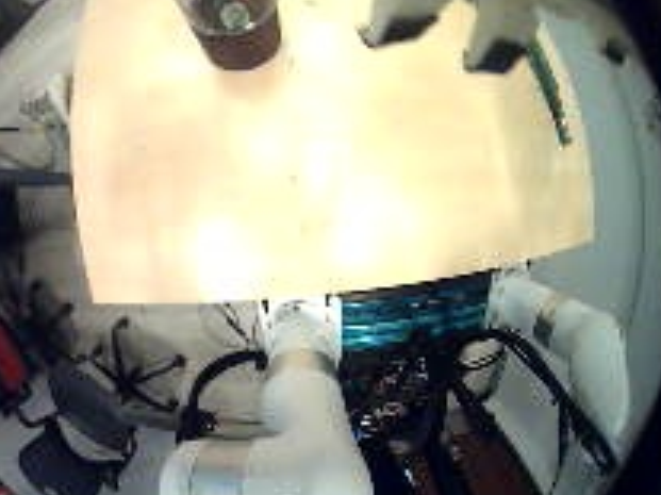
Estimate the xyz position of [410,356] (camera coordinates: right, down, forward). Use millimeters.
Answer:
(167, 211, 459)

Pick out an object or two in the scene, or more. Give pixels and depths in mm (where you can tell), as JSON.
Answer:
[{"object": "vase", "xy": [237, 17]}, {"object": "bouquet", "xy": [550, 97]}, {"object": "table", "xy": [320, 186], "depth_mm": 334}]

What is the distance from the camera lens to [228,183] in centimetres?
30.9

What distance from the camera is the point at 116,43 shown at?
220 mm

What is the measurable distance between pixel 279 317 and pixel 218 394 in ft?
3.913

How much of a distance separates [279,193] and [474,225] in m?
0.323

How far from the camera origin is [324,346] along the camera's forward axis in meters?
0.326

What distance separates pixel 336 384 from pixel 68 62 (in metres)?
0.977

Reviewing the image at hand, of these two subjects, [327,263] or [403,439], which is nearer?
[327,263]

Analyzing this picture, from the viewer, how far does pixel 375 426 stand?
0.576 m

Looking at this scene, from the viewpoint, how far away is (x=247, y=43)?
0.229m

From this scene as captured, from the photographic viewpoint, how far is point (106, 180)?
0.871ft

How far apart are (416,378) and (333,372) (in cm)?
33.7

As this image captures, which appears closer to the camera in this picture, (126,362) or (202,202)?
(202,202)

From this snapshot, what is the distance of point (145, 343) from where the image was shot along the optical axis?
3.380ft

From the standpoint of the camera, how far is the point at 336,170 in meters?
0.335

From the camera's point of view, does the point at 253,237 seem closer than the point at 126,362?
Yes

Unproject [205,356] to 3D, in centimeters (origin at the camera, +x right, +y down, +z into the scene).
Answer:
(-64.1, 60.8, 110.7)
